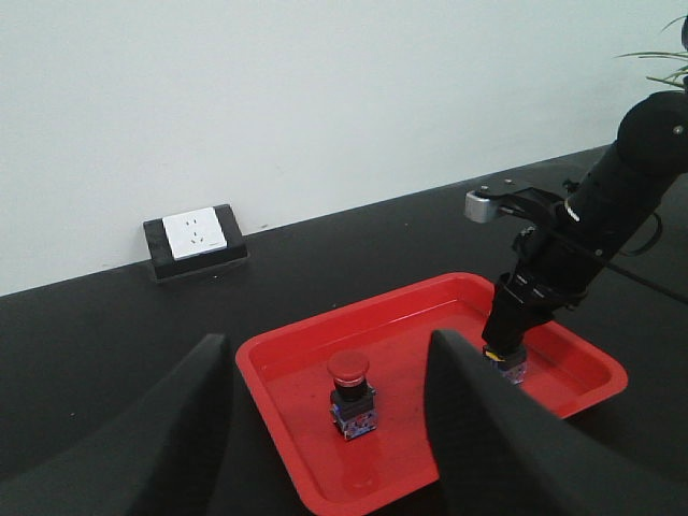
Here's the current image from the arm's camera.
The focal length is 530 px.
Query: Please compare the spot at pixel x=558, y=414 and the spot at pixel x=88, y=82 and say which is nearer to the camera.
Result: The spot at pixel x=558, y=414.
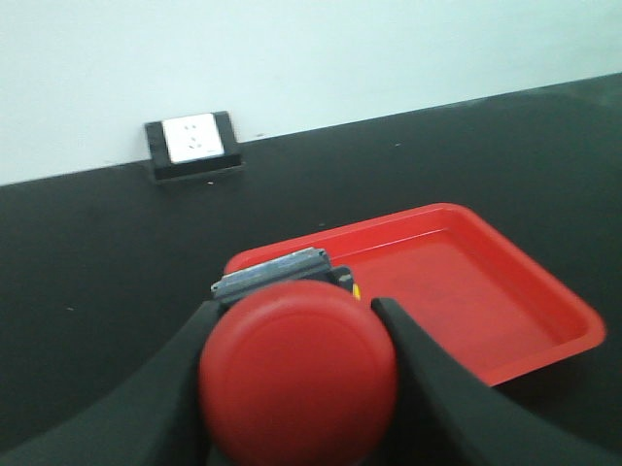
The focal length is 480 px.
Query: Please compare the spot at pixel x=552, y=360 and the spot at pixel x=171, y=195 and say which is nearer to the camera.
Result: The spot at pixel x=552, y=360.
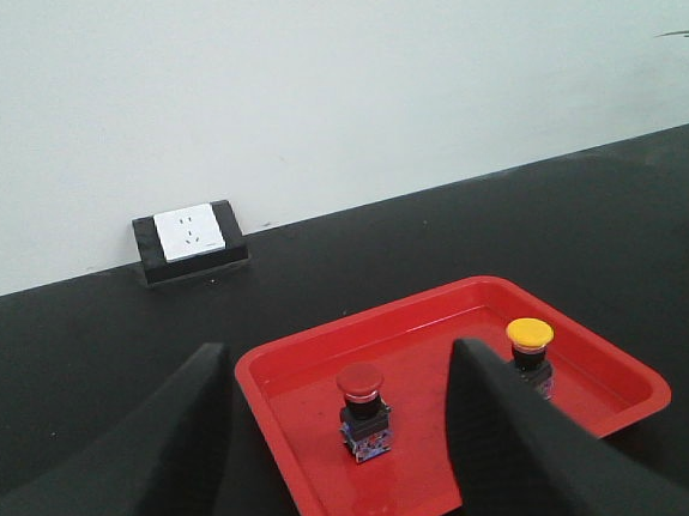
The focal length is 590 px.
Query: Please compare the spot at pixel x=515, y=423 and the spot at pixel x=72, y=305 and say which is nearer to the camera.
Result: The spot at pixel x=515, y=423.
